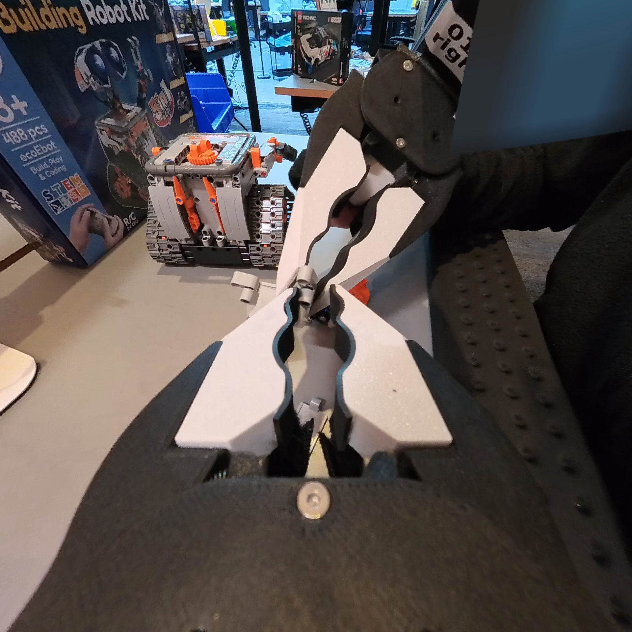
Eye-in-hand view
Depth of the spot at (235, 626) from the viewer in cm? Use a full sentence.
=> The spot at (235, 626) appears at a camera distance of 3.6 cm.
does the spot at (488, 586) exceed 2.9 cm in distance from the camera
True or false?
=> true
How far is the spot at (103, 95) away from the spot at (247, 182) in cm? Use a full sentence.
=> Going straight from the spot at (103, 95) to the spot at (247, 182) covers 20.9 cm.
